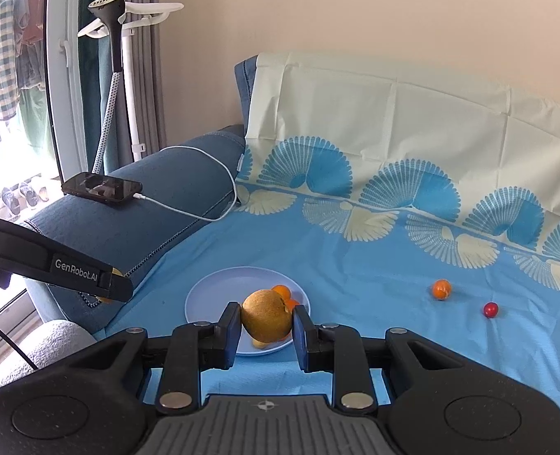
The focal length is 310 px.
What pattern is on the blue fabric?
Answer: Fan or shell shapes in blue and cream.
Give me the depth of the plate at (205, 296). (in centimeters)
Answer: 48.8
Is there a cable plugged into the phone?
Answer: Yes, a white cable is plugged into the phone.
which of the point at (130, 93) and the surface at (342, 342) does the camera see from farther away
Answer: point at (130, 93)
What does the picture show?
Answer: A black gripper holds a round orange object above a blue patterned fabric surface, with a plate of round items behind it, a few small round items to the right, and a phone with a white cable on a dark blue cushioned edge.
